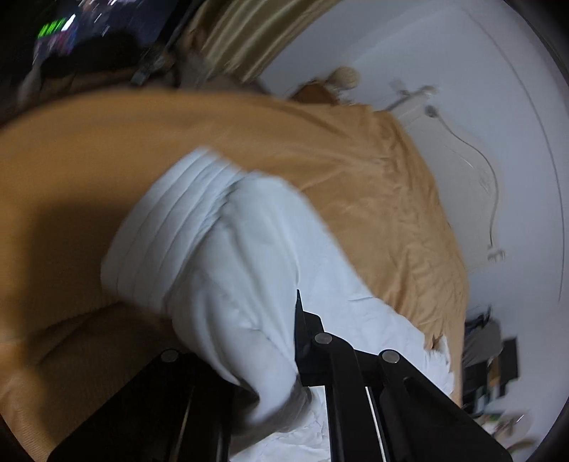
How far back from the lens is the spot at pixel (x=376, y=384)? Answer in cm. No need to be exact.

6 centimeters.

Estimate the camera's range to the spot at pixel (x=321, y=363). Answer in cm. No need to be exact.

7 centimeters.

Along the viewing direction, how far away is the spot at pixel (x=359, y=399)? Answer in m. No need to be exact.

0.05 meters.

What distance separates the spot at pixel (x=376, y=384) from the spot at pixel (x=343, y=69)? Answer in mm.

1815 millimeters.

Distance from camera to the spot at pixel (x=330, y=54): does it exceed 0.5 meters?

Yes.

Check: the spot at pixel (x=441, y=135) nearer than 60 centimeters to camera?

No.

